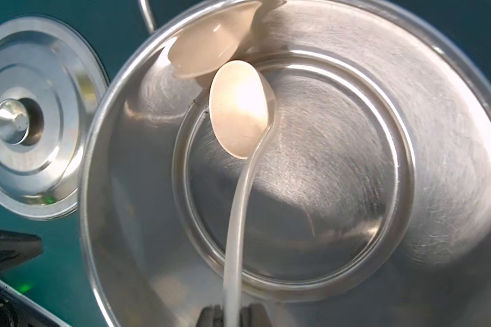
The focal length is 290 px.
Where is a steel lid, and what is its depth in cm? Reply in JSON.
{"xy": [59, 62], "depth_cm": 37.8}
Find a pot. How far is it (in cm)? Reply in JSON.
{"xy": [475, 129], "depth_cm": 16.8}
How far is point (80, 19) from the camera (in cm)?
37.9
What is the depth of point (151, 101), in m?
0.236
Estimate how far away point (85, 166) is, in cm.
19.0
